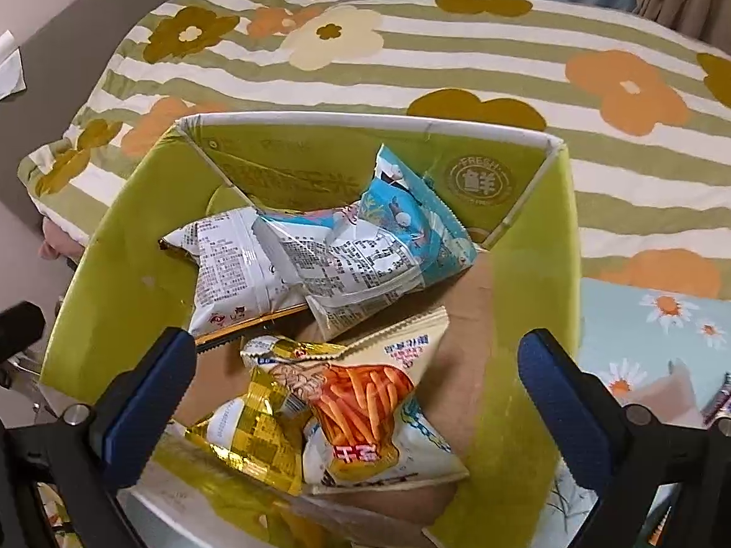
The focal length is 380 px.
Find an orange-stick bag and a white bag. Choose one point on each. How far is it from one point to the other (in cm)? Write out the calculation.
Orange-stick bag: pixel (367, 402), depth ≈ 17.9 cm
White bag: pixel (236, 271), depth ≈ 26.4 cm
Offset across the image ≈ 10.7 cm
Depth offset = 26.4 - 17.9 = 8.5 cm
Distance = sqrt(offset across the image^2 + depth offset^2) = sqrt(10.7^2 + 8.5^2) = 13.7 cm
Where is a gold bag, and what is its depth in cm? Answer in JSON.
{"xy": [255, 428], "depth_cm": 21.5}
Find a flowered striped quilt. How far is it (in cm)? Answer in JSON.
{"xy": [478, 62], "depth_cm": 73.3}
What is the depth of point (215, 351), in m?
0.304
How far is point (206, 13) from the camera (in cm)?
103.5
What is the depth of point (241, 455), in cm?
20.7
